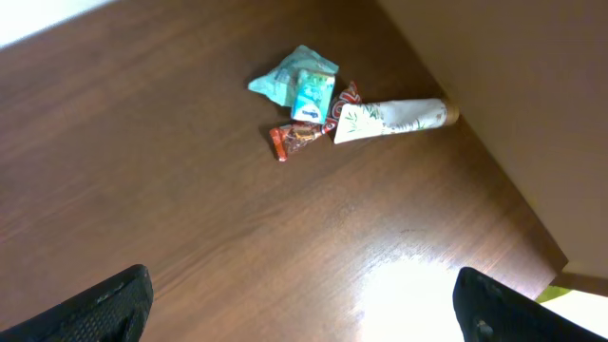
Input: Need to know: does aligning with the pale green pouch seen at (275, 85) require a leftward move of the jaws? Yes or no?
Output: yes
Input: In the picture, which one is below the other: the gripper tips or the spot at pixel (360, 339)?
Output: the spot at pixel (360, 339)
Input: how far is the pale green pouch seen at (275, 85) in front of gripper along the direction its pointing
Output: 411 millimetres
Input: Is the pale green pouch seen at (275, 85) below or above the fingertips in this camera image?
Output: above
